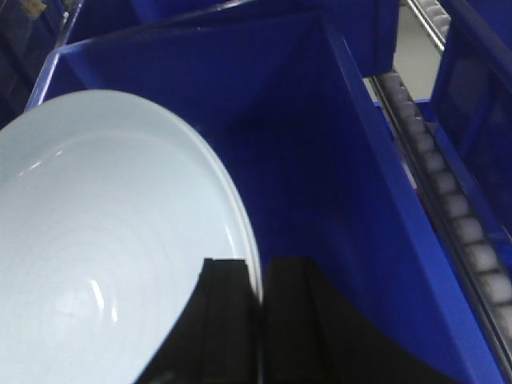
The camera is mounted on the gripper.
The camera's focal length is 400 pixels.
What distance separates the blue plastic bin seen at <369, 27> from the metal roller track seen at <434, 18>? 26.1cm.
